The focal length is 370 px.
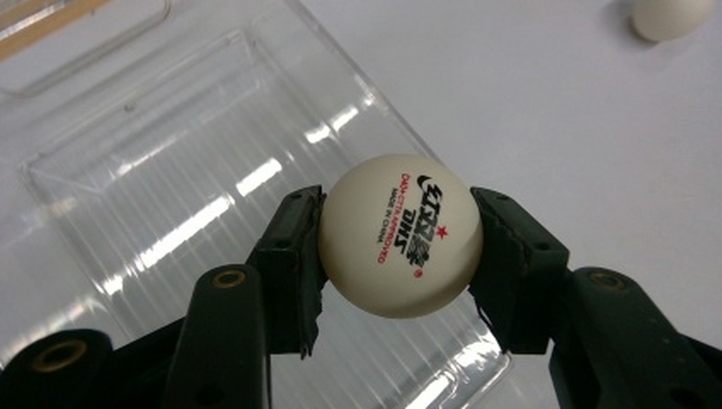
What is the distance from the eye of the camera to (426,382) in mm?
193

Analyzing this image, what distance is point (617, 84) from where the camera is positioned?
0.237 meters

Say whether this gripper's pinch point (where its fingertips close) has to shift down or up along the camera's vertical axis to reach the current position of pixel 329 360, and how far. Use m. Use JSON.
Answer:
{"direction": "down", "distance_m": 0.075}

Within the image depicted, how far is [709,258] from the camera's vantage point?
21.8cm

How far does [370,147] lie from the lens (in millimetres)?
215

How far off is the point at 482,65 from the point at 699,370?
8.49 inches

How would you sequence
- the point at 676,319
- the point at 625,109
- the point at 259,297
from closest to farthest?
the point at 259,297
the point at 676,319
the point at 625,109

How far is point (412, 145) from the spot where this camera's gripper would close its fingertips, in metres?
0.114

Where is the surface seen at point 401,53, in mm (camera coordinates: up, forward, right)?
(94, 229, 26)

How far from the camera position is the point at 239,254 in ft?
0.651

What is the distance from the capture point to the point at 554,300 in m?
0.071

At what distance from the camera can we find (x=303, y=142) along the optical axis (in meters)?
0.213

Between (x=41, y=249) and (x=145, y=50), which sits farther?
(x=145, y=50)

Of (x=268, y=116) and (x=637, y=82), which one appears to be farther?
(x=637, y=82)

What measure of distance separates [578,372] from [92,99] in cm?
25.6

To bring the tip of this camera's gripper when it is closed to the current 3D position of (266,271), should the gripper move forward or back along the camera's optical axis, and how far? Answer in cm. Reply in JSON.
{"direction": "back", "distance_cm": 4.0}

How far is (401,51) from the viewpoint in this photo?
0.752 ft

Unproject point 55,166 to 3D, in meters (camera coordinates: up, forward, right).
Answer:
(0.021, 0.201, -0.167)

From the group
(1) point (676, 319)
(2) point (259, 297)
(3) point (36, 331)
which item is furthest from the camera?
(1) point (676, 319)

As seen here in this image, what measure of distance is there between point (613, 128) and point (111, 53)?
1.016 ft

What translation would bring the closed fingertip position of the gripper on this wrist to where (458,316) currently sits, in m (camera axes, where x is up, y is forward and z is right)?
(-0.054, 0.088, 0.043)

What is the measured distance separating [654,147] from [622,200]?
0.044 meters

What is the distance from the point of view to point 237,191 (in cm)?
20.5

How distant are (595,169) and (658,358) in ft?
0.674

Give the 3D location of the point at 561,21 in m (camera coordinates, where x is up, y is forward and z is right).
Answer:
(0.122, 0.243, 0.134)

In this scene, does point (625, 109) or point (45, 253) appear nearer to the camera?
point (45, 253)

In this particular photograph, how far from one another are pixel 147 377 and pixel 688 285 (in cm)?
27.4
